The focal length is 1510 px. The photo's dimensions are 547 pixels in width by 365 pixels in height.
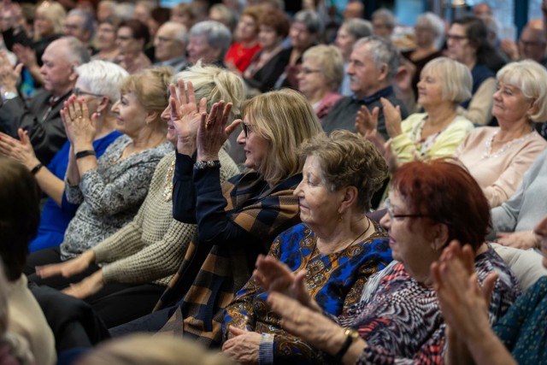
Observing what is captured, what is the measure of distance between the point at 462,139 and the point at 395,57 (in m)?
1.30

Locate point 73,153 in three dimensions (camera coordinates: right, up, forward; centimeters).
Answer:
(-95, 14, 717)

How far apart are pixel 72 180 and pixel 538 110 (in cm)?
224

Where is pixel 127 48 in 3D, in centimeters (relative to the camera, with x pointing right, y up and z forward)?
(-127, 117, 1323)

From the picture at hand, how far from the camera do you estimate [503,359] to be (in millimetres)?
3266

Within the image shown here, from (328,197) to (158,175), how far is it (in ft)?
5.68

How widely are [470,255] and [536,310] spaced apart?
12.8 inches

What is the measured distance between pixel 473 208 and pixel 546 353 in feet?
1.55

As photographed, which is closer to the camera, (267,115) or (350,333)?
(350,333)

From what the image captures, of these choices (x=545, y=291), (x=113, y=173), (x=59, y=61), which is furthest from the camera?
(x=59, y=61)

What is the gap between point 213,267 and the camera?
544cm

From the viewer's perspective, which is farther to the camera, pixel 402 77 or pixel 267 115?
pixel 402 77

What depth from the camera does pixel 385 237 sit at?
4792mm

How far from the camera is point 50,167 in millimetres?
8109

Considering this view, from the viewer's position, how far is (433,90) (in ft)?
28.4

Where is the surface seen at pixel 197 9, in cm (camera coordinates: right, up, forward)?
(-88, 201, 1763)

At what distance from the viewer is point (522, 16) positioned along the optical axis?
50.0 feet

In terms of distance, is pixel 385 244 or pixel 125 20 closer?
pixel 385 244

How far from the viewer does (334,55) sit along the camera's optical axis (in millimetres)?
9950

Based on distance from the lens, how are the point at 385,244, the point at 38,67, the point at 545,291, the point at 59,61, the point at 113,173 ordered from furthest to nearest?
the point at 38,67
the point at 59,61
the point at 113,173
the point at 385,244
the point at 545,291

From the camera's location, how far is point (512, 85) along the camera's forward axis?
730cm

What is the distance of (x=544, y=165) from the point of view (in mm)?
5933

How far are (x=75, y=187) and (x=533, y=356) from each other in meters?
3.93
